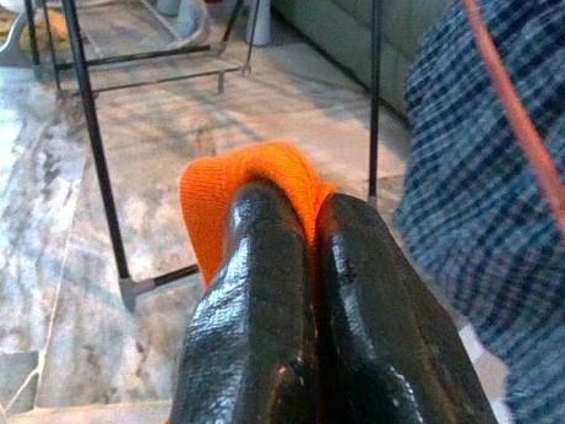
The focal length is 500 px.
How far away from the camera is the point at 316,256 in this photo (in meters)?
0.078

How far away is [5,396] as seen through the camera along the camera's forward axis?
2.355 feet

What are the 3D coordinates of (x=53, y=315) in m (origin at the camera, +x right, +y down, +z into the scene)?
(-0.378, 0.170, 0.813)

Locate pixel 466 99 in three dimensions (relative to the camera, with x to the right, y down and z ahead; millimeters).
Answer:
(188, -115, 502)

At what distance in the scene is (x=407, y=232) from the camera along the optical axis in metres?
0.584

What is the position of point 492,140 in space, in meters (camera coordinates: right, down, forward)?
(0.198, -0.068, 0.467)

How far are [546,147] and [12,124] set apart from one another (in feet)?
3.625

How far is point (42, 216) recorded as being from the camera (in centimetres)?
94.4

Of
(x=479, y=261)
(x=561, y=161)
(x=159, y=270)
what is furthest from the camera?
(x=159, y=270)

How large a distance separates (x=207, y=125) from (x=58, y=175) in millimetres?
379

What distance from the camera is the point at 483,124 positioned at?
47.6 cm

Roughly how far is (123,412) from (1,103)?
82.4 centimetres

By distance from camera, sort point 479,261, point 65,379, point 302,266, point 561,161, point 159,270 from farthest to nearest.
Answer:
point 159,270, point 65,379, point 479,261, point 561,161, point 302,266

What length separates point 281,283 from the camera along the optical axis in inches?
2.48

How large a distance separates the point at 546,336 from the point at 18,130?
1.102m

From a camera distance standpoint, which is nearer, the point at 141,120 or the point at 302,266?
the point at 302,266

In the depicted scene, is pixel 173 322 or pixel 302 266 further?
pixel 173 322

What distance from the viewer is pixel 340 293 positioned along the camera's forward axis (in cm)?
6.6

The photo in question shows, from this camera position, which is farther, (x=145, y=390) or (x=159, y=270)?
(x=159, y=270)

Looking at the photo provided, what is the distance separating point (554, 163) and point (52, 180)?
0.932m

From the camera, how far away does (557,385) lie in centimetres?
40.1

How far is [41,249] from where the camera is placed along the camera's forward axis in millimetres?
895
